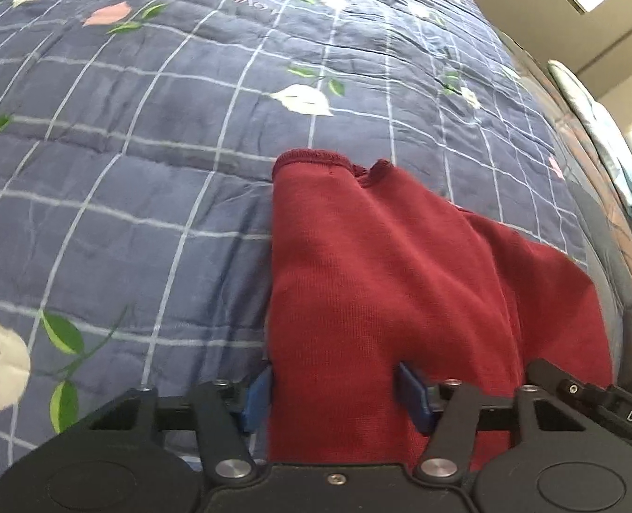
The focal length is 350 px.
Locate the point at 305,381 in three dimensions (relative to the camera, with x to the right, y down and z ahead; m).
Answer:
(-0.005, 0.048, 0.131)

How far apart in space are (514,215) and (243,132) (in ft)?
0.89

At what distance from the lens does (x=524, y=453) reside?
0.180 feet

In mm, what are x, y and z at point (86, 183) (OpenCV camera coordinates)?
(-140, -47, 179)

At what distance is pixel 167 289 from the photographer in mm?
176

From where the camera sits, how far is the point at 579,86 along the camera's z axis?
889 millimetres

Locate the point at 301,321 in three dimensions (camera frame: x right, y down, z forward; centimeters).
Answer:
(-0.6, 2.6, 14.1)

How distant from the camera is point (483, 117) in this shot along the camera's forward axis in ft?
1.26

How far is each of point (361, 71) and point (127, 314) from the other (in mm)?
305

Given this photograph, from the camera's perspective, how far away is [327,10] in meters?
0.37

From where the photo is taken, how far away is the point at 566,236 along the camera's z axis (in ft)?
1.19

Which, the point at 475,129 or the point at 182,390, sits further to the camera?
the point at 475,129

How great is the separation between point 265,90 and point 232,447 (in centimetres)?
26.7

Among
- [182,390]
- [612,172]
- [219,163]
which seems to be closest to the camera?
[182,390]

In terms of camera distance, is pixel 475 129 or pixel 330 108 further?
pixel 475 129

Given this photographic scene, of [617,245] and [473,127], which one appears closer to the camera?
[473,127]

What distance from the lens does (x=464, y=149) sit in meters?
0.33

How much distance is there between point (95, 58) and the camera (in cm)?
21.3

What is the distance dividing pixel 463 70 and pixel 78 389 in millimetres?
547

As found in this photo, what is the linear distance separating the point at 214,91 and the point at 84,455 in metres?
0.26

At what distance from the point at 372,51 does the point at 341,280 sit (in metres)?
0.32

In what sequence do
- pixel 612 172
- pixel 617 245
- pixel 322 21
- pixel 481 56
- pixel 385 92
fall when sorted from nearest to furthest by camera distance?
pixel 385 92 → pixel 322 21 → pixel 481 56 → pixel 617 245 → pixel 612 172

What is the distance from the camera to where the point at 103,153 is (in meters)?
0.19
